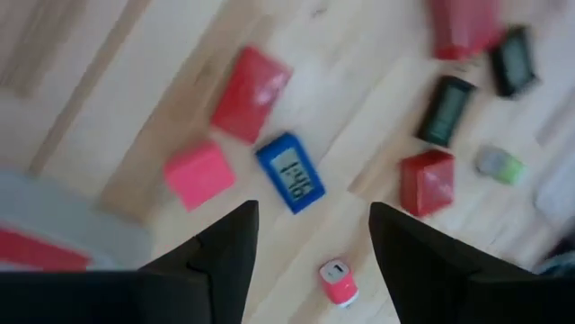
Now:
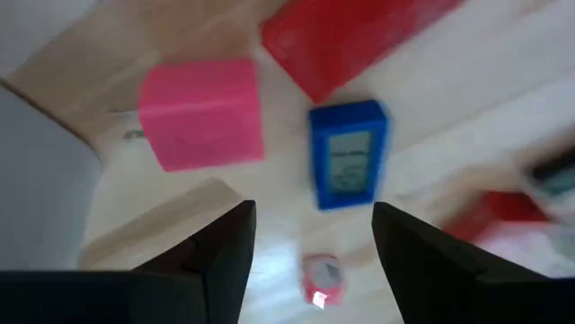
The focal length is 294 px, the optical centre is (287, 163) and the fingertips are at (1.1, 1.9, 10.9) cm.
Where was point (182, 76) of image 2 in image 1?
[183, 154]
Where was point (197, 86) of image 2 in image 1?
[191, 155]
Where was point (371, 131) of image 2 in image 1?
[293, 148]
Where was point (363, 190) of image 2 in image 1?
[314, 187]
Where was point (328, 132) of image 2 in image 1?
[269, 158]
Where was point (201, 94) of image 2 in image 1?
[194, 156]
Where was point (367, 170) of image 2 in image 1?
[308, 173]
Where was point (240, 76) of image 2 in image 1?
[208, 145]
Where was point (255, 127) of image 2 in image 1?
[225, 166]
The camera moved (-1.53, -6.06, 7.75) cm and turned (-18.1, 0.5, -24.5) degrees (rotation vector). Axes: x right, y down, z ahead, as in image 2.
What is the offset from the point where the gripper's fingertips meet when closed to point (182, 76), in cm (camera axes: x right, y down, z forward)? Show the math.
In image 1: (183, 154)
Lens distortion: small
Corrected for the turn = (183, 154) rotated by (18.1, -0.5, 24.5) degrees = (206, 11)
Parallax in y = 11 - 76 = -65 px
Pixels from centre = 11 - 163 = -152 px
Depth = (focal length × move down - pixels from centre × move ahead) / parallax = (294 × (-6.06) - (-152) × 7.75) / (-65) = (-1781.64 - (-1178)) / (-65) = -603.64 / (-65) = 9.3 cm
Right of the camera = (x - centre x) × depth / focal length = (182 - 287) × 9.3 / 294 = -3.3 cm
Down from the camera = (y - centre y) × depth / focal length = (76 - 163) × 9.3 / 294 = -2.8 cm
From the fingertips = (right, down, depth) - fingertips = (-3.3, -2.8, 9.3) - (1.1, 1.9, 10.9) = (-4.4, -4.7, -1.6) cm
Between the fingers? no
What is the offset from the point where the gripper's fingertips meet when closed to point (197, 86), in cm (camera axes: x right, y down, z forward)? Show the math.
In image 1: (191, 155)
Lens distortion: small
Corrected for the turn = (191, 155) rotated by (18.1, -0.5, 24.5) degrees = (214, 16)
Parallax in y = 16 - 86 = -70 px
Pixels from centre = 16 - 163 = -147 px
Depth = (focal length × move down - pixels from centre × move ahead) / parallax = (294 × (-6.06) - (-147) × 7.75) / (-70) = (-1781.64 - (-1139.25)) / (-70) = -642.39 / (-70) = 9.2 cm
Right of the camera = (x - centre x) × depth / focal length = (197 - 287) × 9.2 / 294 = -2.8 cm
Down from the camera = (y - centre y) × depth / focal length = (86 - 163) × 9.2 / 294 = -2.4 cm
From the fingertips = (right, down, depth) - fingertips = (-2.8, -2.4, 9.2) - (1.1, 1.9, 10.9) = (-3.9, -4.3, -1.7) cm
Between the fingers? no
